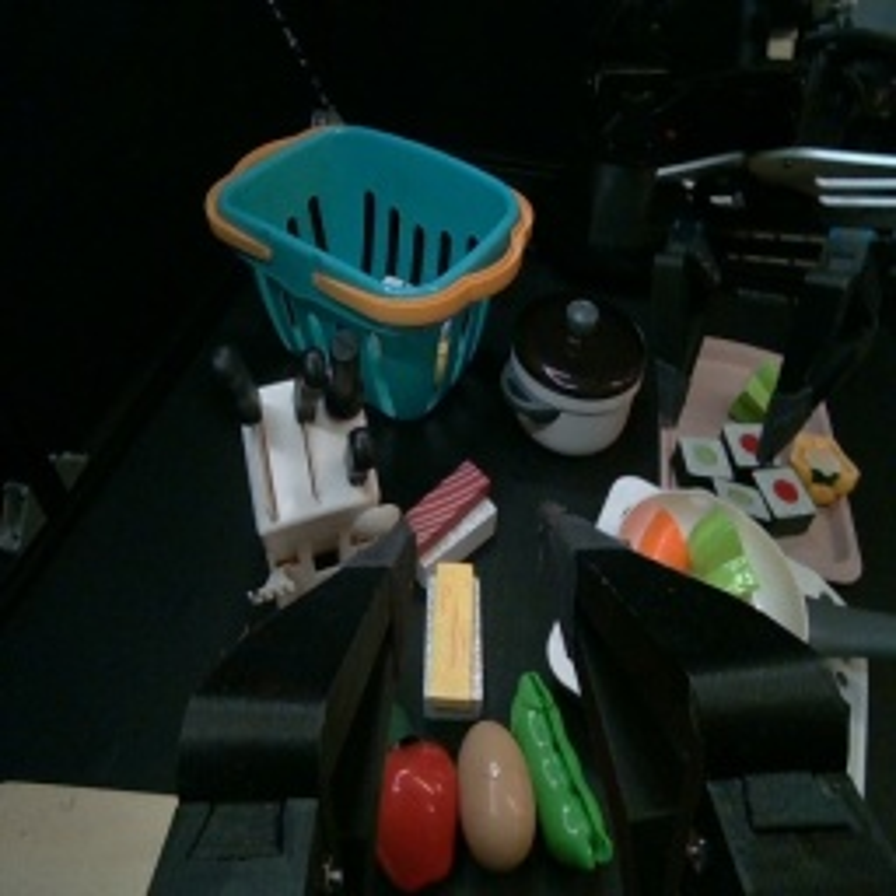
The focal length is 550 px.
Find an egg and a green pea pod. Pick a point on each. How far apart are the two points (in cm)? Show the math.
Egg: pixel (498, 796), depth ≈ 29.2 cm
Green pea pod: pixel (551, 775), depth ≈ 30.7 cm
Gap across the image ≈ 3.1 cm
Depth gap = 30.7 − 29.2 = 1.5 cm
Total distance = √(gap across the image² + depth gap²) = √(3.1² + 1.5²) = 3.4 cm
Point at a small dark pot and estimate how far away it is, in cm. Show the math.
Position in the image: (579, 411)
Edges: (509, 358), (634, 392)
Span in the image = √((634 − 509)² + (392 − 358)²) = 130 px
Actual span ≈ 10.9 cm
Depth = focal length × actual span / span in the image = 550 × 10.9 / 130 = 46.1 cm
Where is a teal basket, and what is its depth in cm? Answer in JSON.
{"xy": [369, 229], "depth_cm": 62.4}
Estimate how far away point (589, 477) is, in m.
0.493
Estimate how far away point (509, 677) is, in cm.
38.2
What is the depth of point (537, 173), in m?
0.759
